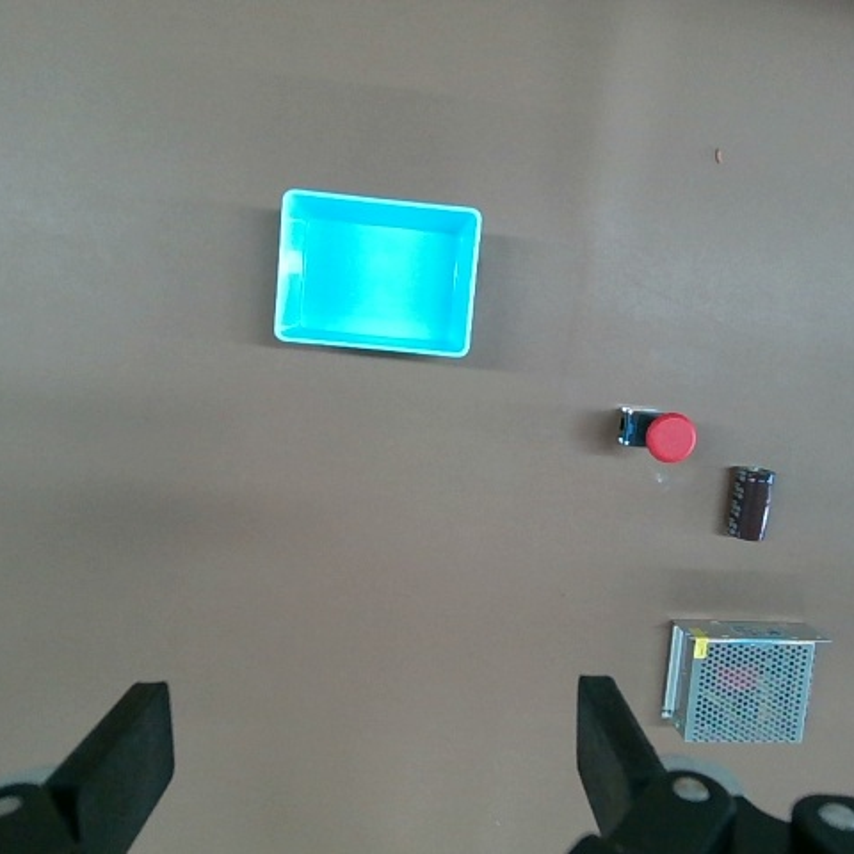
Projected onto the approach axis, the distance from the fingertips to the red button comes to 364 mm.
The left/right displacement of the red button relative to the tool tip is 200 mm to the right.
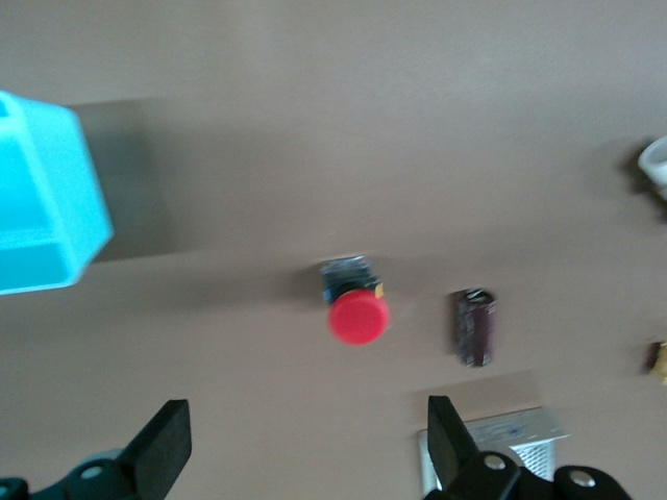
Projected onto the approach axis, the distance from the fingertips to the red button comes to 94 mm.
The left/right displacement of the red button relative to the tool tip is 25 mm to the right.
